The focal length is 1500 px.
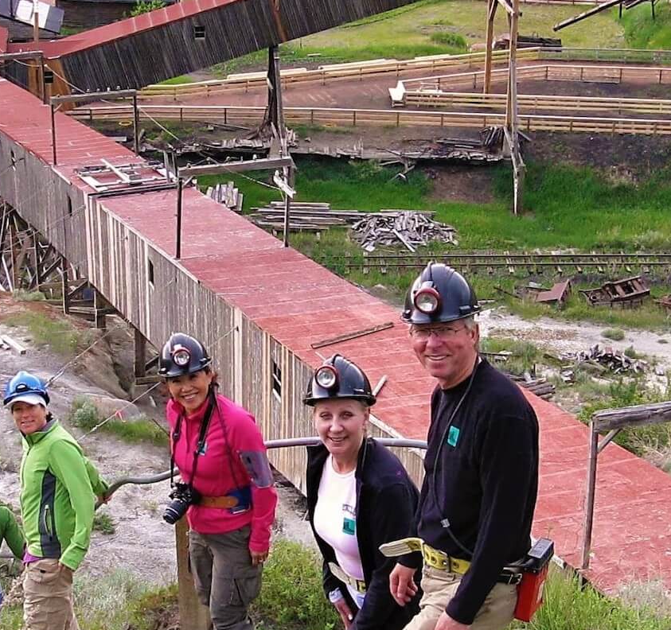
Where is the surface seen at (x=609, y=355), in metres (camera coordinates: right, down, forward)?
(4.59, 0.67, 25.39)

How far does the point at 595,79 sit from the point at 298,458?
1072 inches

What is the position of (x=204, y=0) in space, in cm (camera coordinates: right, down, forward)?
(-281, -673, 3210)

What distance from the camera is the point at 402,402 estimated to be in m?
14.0

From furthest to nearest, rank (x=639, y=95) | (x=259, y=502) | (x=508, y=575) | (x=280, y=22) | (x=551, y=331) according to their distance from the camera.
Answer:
(x=639, y=95) → (x=280, y=22) → (x=551, y=331) → (x=259, y=502) → (x=508, y=575)

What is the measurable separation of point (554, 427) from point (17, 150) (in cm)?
1367

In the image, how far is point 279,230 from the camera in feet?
104

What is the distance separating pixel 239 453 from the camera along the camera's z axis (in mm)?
7477

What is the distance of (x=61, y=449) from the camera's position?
313 inches

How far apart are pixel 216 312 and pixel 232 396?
986 millimetres

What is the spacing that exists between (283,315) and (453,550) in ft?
34.5

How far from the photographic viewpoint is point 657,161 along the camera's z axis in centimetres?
3441

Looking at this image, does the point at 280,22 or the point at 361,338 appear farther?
the point at 280,22

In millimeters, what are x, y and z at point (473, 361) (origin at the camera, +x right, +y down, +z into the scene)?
(531, 179, 5786)

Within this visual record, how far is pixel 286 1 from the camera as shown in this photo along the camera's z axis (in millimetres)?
31996

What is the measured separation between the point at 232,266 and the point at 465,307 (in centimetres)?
1281

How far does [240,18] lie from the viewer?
105 ft

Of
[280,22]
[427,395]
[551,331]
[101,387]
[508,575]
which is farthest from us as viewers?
[280,22]

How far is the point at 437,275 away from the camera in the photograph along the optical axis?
18.6 feet

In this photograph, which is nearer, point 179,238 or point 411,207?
point 179,238

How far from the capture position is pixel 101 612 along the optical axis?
9.92m

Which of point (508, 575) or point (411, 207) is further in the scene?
point (411, 207)

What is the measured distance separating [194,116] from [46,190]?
13.4m
